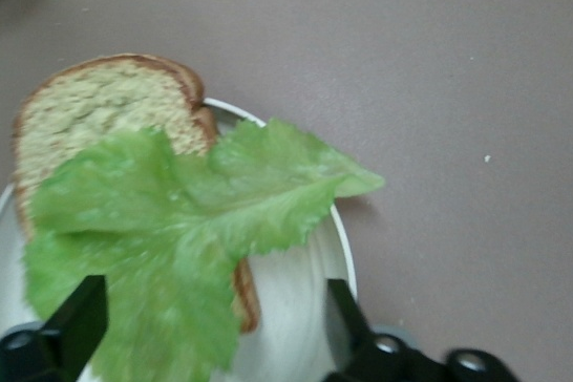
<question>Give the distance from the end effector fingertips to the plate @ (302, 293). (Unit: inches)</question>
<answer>2</answer>
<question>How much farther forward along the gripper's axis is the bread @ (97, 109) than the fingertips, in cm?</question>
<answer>5</answer>
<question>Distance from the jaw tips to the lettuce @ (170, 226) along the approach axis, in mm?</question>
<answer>13</answer>
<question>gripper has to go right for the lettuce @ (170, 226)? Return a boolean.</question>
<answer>False</answer>
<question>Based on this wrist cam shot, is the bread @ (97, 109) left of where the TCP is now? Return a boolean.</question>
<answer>True</answer>
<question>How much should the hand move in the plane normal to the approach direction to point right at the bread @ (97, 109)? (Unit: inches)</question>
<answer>2 left, 3 up</answer>
